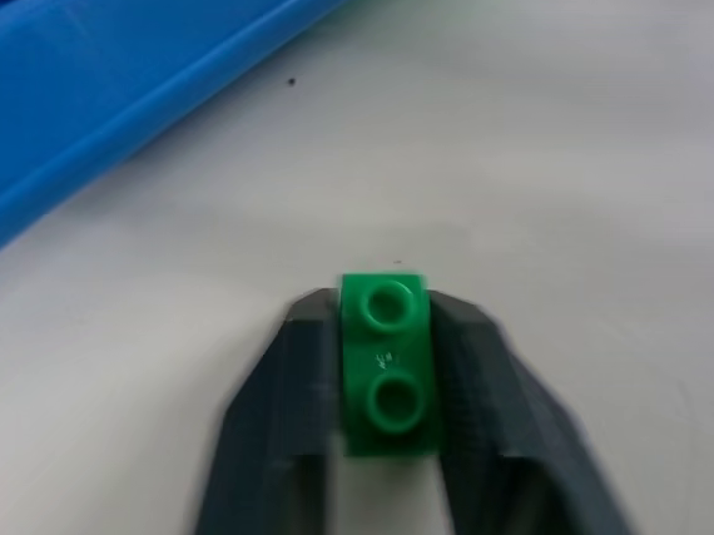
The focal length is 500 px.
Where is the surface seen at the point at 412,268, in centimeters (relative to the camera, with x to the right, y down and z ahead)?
(1.2, 0.0, 10.9)

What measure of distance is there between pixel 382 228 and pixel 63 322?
2.76 inches

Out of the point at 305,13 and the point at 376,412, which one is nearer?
the point at 376,412

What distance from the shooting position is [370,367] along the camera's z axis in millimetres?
84

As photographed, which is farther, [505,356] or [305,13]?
[305,13]

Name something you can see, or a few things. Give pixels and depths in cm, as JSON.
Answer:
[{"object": "little green block", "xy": [383, 363], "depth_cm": 8.4}]

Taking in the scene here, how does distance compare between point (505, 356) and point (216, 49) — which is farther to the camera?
point (216, 49)

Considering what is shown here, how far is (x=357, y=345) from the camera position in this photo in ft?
0.28

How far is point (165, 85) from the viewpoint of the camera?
0.09m

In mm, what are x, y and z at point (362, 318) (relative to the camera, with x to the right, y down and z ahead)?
(1, 9, 87)

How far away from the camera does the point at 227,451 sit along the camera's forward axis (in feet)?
0.20

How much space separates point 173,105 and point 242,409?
2.48 inches

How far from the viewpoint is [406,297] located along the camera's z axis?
89mm

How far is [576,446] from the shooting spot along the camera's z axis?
64 millimetres

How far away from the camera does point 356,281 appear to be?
93 millimetres

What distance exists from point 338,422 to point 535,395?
3.2 cm

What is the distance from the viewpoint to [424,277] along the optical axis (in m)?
0.11
